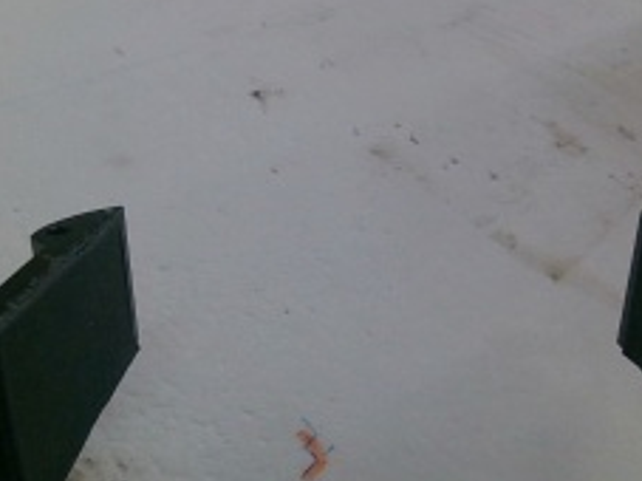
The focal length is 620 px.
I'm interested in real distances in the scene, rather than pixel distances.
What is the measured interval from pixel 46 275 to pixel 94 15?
0.207 metres

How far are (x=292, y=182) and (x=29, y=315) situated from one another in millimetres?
125

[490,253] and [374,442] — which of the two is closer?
[374,442]

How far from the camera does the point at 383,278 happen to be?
168 mm

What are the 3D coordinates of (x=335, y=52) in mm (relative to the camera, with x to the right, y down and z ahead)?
(6, -80, 260)

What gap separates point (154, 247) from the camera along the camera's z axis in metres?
0.165

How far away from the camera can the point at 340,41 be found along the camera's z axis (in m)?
0.268

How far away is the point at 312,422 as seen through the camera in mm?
134

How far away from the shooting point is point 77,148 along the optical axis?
19.0 centimetres

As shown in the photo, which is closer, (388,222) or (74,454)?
(74,454)

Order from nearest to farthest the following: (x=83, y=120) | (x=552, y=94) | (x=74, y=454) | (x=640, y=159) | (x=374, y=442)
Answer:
(x=74, y=454)
(x=374, y=442)
(x=83, y=120)
(x=640, y=159)
(x=552, y=94)

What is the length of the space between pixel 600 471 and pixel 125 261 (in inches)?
4.38

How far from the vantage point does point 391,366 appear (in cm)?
14.8

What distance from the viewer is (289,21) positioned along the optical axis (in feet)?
0.899

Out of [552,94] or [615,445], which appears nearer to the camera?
[615,445]

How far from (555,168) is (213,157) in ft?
0.398

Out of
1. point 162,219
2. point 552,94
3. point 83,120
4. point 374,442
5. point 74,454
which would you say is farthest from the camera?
point 552,94

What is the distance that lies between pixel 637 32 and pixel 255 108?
0.229m

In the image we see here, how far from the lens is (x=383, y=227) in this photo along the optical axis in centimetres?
18.4

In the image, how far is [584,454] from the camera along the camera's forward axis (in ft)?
0.454

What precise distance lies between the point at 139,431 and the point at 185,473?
1.3 centimetres

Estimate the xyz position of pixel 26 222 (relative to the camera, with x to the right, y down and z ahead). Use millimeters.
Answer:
(-79, -5, 164)

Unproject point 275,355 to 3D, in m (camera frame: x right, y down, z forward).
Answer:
(-0.011, 0.027, 0.146)
